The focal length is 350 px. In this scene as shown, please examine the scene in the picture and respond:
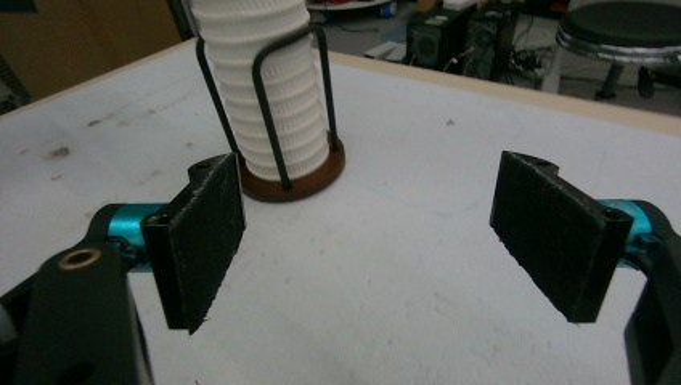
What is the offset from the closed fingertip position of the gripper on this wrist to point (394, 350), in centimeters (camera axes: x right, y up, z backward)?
(2.2, -8.4, -8.6)

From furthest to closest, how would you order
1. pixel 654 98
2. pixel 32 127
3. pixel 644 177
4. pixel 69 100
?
1. pixel 654 98
2. pixel 69 100
3. pixel 32 127
4. pixel 644 177

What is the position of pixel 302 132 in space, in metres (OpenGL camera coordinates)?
(-0.030, 0.047, -0.278)

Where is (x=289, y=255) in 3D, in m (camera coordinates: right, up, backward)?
(-0.037, -0.047, -0.256)

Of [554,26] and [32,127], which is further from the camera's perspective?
[554,26]

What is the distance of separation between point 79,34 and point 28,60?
23.3 cm

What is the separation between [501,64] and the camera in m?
1.70

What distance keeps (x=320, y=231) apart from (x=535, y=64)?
194.3 cm

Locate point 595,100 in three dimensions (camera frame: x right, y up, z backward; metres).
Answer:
(0.720, 0.259, -0.980)

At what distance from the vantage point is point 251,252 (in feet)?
0.86

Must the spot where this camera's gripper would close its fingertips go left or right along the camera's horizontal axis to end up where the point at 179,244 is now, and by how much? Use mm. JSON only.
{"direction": "left", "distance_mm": 42}

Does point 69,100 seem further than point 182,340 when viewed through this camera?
Yes

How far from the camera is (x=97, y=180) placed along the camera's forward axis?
1.158 ft

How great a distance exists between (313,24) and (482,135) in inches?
7.78

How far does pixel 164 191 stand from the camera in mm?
328

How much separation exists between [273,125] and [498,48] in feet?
5.43

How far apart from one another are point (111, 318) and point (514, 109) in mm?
403

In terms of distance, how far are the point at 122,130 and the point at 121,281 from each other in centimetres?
44.2

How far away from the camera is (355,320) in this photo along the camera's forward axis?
0.21 m

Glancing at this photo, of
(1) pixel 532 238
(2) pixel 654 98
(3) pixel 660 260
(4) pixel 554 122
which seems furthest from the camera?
(2) pixel 654 98

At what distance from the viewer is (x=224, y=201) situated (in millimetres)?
93

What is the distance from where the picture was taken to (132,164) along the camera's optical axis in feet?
1.21

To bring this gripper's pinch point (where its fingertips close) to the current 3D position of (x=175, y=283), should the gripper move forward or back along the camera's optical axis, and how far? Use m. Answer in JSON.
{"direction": "back", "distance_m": 0.040}

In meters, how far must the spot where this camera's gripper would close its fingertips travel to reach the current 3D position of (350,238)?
0.15

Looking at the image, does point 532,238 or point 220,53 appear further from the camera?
point 220,53

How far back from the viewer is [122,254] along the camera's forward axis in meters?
0.07

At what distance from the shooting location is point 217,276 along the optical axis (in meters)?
0.09
